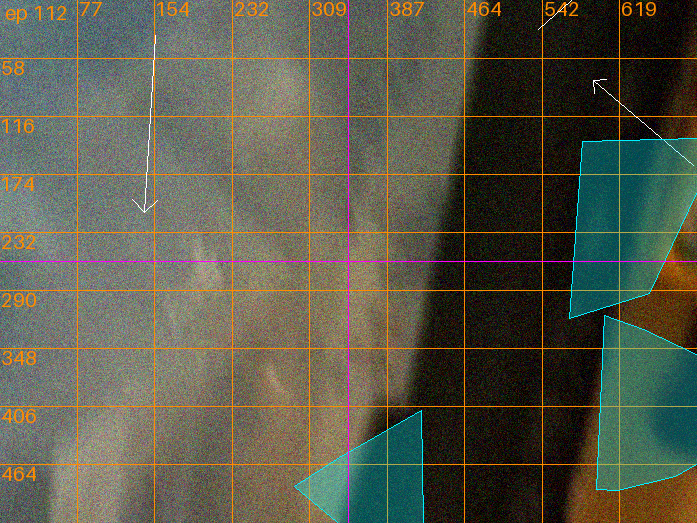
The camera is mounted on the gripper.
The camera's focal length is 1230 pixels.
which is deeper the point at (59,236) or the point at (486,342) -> the point at (59,236)
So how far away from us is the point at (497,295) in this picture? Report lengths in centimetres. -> around 21.7 centimetres
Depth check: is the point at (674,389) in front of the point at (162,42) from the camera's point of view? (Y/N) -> Y
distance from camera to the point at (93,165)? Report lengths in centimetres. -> around 34.2 centimetres
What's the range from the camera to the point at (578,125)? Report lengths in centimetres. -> around 21.0 centimetres
